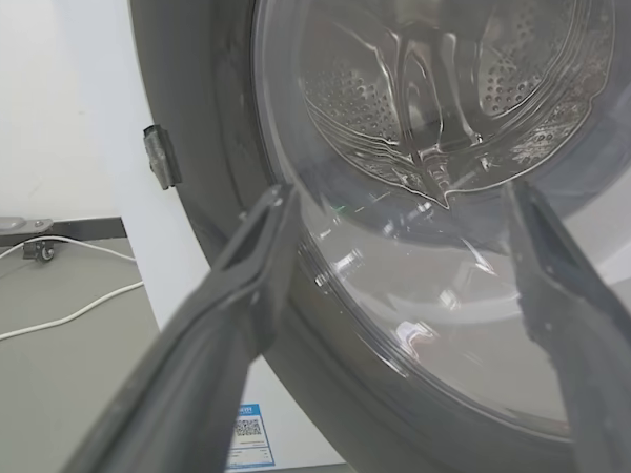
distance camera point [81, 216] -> 47.5 in.
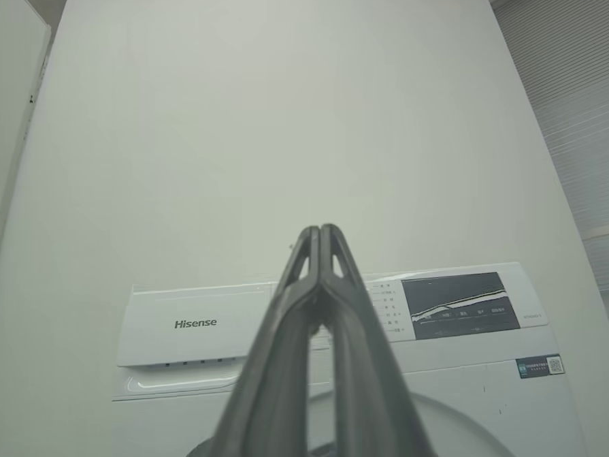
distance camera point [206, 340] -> 17.8 in.
